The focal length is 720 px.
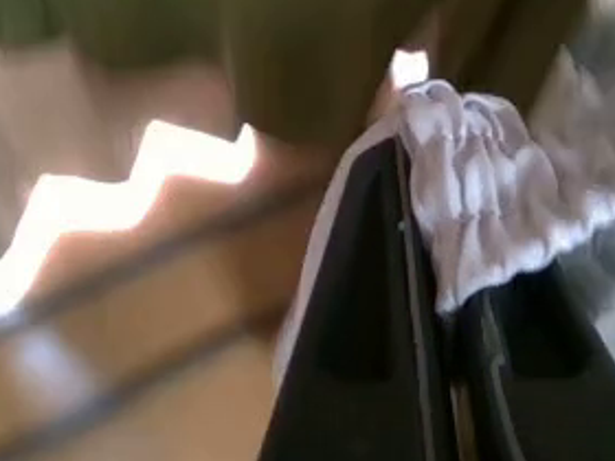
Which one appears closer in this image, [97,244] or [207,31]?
[207,31]

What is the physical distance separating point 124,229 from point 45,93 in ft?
0.975

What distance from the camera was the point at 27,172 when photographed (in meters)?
0.912

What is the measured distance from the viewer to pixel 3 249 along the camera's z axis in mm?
981

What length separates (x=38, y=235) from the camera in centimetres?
101.6

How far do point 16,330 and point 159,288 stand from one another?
19.1 cm

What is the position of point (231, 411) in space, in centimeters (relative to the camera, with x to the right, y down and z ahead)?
(-9.9, 23.9, 98.1)

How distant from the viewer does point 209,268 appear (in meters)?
1.058

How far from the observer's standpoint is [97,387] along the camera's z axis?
3.233 feet

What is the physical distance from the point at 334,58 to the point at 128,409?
1.998 ft

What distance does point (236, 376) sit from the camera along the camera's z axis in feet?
3.283

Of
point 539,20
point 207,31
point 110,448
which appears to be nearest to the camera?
point 539,20

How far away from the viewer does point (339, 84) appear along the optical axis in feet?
1.960

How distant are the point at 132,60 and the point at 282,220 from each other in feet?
1.552

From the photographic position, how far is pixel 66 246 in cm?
104.2

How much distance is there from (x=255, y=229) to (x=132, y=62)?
0.459 m

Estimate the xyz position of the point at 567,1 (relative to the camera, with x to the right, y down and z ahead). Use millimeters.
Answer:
(171, -152, 454)

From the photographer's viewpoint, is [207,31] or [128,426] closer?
[207,31]

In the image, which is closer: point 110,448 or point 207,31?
point 207,31

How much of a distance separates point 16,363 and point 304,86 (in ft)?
2.010

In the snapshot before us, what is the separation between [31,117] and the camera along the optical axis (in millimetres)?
829

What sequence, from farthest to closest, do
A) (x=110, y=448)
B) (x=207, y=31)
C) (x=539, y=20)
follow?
1. (x=110, y=448)
2. (x=207, y=31)
3. (x=539, y=20)

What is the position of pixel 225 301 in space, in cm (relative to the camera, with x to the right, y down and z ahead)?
(-11.6, 9.9, 104.2)
